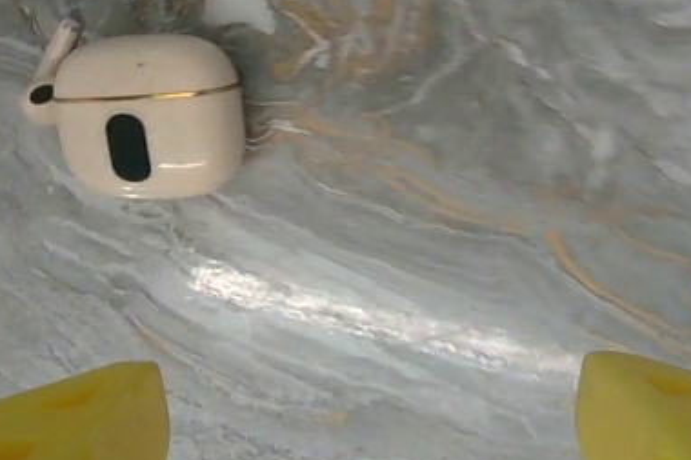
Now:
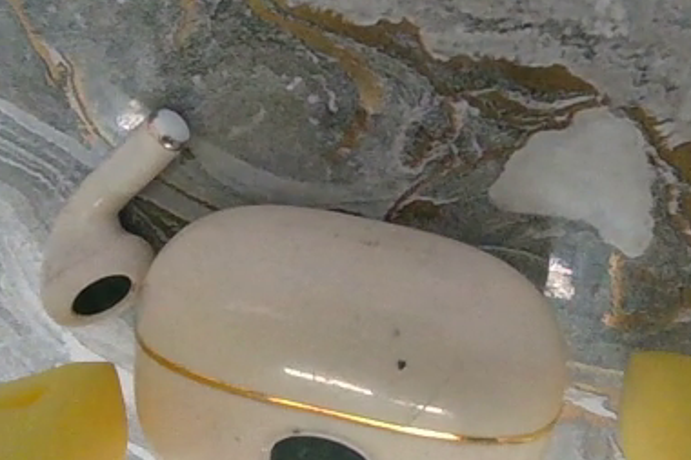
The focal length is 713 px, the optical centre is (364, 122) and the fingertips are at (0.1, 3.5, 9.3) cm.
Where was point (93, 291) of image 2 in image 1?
[38, 92]
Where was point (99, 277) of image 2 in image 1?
[40, 85]
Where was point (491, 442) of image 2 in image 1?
[187, 96]
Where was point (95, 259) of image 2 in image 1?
[41, 81]
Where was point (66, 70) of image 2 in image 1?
[32, 15]
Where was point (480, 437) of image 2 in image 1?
[180, 92]
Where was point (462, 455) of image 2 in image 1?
[176, 105]
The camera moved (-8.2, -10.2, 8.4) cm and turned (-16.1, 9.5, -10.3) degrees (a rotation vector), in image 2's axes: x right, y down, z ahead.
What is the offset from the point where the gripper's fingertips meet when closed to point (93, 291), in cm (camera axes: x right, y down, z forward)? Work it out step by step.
Same point in image 1: (38, 92)
Lens distortion: small
With the camera's turn undone = (38, 92) rotated by (16.1, -9.5, 10.3) degrees = (-116, -212)
Shift in y = -212 - 291 = -503 px
Pixels from centre = -212 - 122 = -334 px
Depth = (focal length * move down - pixels from centre * move ahead) / shift = (713 * (-10.2) - (-334) * 8.4) / (-503) = (-7272.6 - (-2805.6)) / (-503) = -4467 / (-503) = 8.9 cm
Right of the camera = (x - centre x) * depth / focal length = (93 - 364) * 8.9 / 713 = -3.4 cm
Down from the camera = (y - centre y) * depth / focal length = (291 - 122) * 8.9 / 713 = 2.1 cm
Offset = (right, down, depth) - fingertips = (-3.4, 2.1, 8.9) - (0.1, 3.5, 9.3) = (-3.5, -1.4, -0.4) cm
Between the fingers? maybe
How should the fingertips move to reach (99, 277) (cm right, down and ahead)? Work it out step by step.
Same point in image 1: (40, 85)
Lens distortion: small
With the camera's turn undone = (40, 85) rotated by (16.1, -9.5, 10.3) degrees = (-113, -220)
Shift in y = -220 - 277 = -497 px
Pixels from centre = -220 - 122 = -342 px
Depth = (focal length * move down - pixels from centre * move ahead) / shift = (713 * (-10.2) - (-342) * 8.4) / (-497) = (-7272.6 - (-2872.8)) / (-497) = -4399.8 / (-497) = 8.9 cm
Right of the camera = (x - centre x) * depth / focal length = (99 - 364) * 8.9 / 713 = -3.3 cm
Down from the camera = (y - centre y) * depth / focal length = (277 - 122) * 8.9 / 713 = 1.9 cm
Offset = (right, down, depth) - fingertips = (-3.3, 1.9, 8.9) - (0.1, 3.5, 9.3) = (-3.4, -1.6, -0.4) cm
Between the fingers? maybe
